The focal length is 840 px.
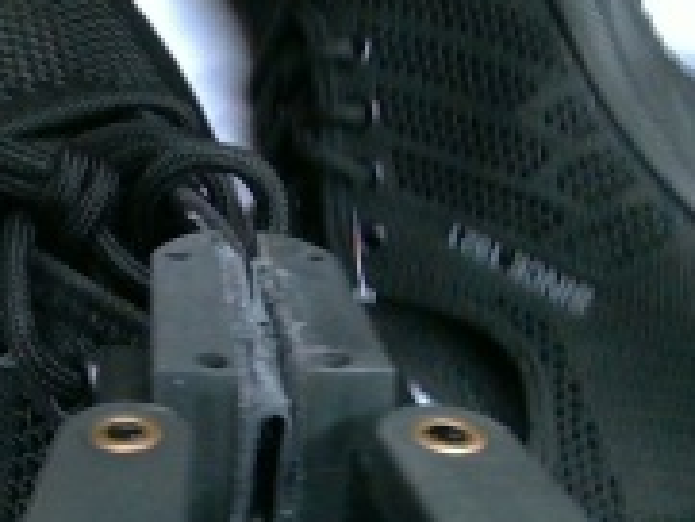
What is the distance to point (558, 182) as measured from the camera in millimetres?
231

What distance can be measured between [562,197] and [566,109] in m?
0.02

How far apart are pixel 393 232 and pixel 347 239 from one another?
0.042 ft

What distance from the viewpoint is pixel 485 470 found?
0.237ft

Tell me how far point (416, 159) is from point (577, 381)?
0.238ft

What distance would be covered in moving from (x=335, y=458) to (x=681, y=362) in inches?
6.53

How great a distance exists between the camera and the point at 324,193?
243mm

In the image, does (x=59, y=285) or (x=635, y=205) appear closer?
(x=59, y=285)

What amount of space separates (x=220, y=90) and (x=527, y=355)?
0.455ft

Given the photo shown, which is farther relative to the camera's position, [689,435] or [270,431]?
[689,435]

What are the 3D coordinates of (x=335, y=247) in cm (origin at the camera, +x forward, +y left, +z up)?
(24.5, 0.4, 0.4)

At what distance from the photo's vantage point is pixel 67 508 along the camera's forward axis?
62 mm

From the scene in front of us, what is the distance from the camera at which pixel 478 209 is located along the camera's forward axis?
0.778ft

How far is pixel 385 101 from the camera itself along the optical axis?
238mm

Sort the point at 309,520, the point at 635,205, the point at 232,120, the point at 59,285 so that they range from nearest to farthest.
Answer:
the point at 309,520 < the point at 59,285 < the point at 635,205 < the point at 232,120

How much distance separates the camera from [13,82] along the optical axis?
0.18 meters

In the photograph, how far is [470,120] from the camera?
23.4 cm

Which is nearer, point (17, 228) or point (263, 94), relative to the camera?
point (17, 228)

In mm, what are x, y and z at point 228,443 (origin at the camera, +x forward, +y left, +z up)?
(83, 12, -18)

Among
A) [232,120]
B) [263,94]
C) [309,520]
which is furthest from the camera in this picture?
[232,120]

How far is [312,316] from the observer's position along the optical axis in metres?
0.10

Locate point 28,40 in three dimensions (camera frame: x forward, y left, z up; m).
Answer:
(0.181, 0.072, 0.051)
